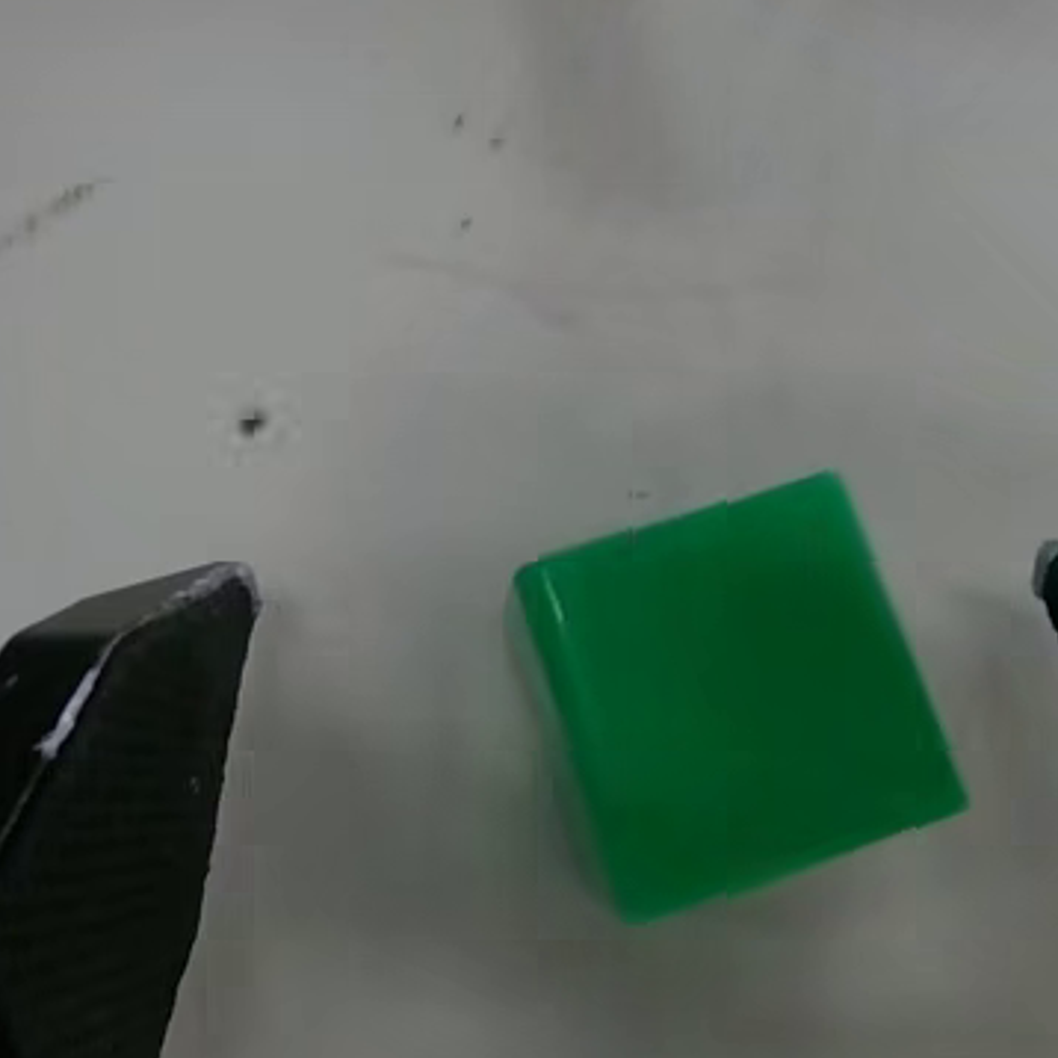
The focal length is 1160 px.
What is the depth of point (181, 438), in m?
0.115
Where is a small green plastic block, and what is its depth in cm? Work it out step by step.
Location: (746, 722)
Opposite edges: (665, 525), (791, 869)
Span in pixels = sqrt((791 - 665)**2 + (869 - 525)**2) = 366 px
Physical span ~ 2.8 cm
Depth = focal length * physical span / span in pixels = 1160 * 2.8 / 366 = 8.9 cm
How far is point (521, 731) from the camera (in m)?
0.108
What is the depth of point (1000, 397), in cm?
12.1
